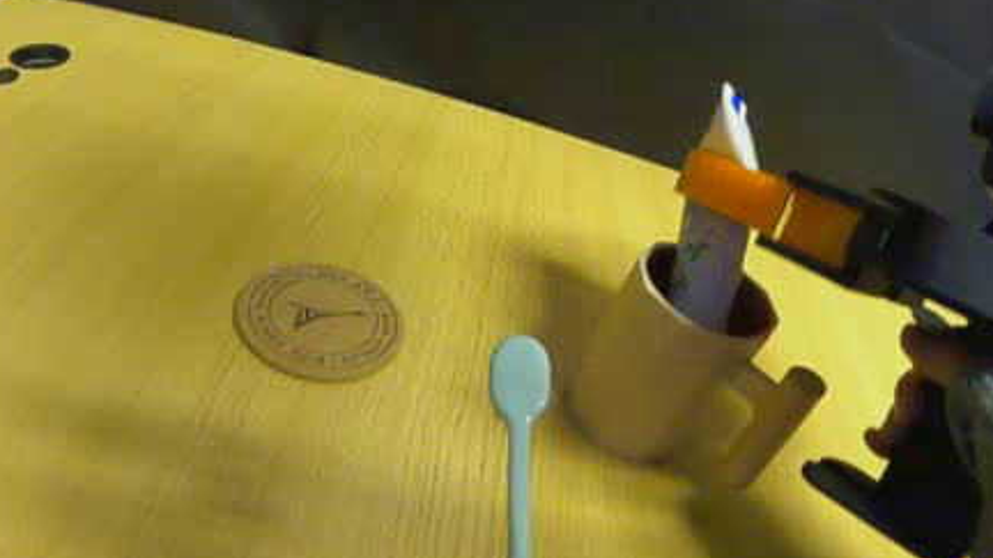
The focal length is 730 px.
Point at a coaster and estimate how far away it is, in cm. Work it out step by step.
Position in the image: (316, 315)
Endpoints: (235, 322), (398, 322)
Apparent span = 398 − 235 = 163 px
True span ≈ 9.2 cm
Depth = focal length × true span / apparent span = 730 × 9.2 / 163 = 41.2 cm
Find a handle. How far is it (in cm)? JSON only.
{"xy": [787, 396], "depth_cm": 32.7}
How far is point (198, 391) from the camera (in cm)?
32.8
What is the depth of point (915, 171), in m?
0.659
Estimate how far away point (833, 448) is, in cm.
43.7
